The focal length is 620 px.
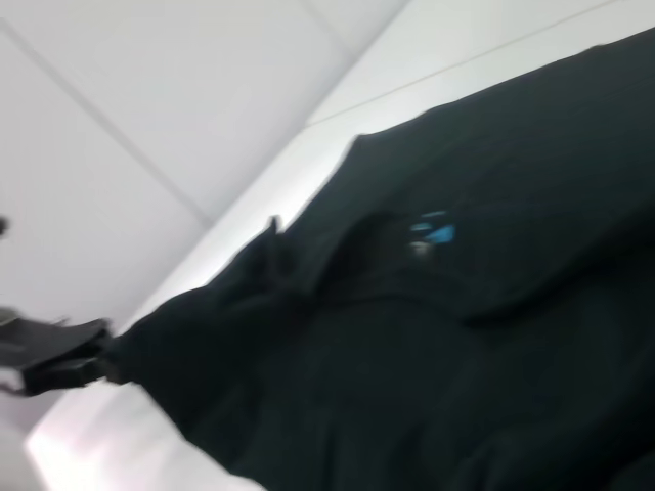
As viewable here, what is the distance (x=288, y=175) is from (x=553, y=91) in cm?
43.3

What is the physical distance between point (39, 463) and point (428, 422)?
51.6 cm

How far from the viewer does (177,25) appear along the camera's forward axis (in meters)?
0.949

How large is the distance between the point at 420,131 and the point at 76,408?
1.611ft

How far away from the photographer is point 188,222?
966mm

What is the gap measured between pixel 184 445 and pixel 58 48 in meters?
0.647

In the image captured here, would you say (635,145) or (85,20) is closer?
(635,145)

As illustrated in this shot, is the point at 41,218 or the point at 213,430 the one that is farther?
the point at 41,218

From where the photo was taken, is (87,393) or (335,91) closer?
(87,393)

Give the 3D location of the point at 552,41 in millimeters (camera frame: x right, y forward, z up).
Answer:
(189, 540, 179)

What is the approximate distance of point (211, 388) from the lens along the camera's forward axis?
44.6cm

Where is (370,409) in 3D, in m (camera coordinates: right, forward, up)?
(0.021, 0.338, -0.088)

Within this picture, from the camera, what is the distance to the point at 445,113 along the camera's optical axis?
0.559m

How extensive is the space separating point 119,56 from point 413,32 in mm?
434

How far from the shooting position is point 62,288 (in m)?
0.876

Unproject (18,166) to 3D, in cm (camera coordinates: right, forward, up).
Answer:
(-42.6, 85.0, 11.2)

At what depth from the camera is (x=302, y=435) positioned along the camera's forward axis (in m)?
0.359

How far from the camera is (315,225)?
55.9 cm

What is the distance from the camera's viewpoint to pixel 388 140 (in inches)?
23.49

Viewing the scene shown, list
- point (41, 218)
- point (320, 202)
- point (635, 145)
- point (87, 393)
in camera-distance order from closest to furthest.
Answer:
point (635, 145) < point (320, 202) < point (87, 393) < point (41, 218)

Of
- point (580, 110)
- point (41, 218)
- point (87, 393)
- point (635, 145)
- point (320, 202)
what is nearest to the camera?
point (635, 145)

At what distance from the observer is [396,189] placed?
20.06 inches

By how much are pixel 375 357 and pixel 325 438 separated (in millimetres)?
56
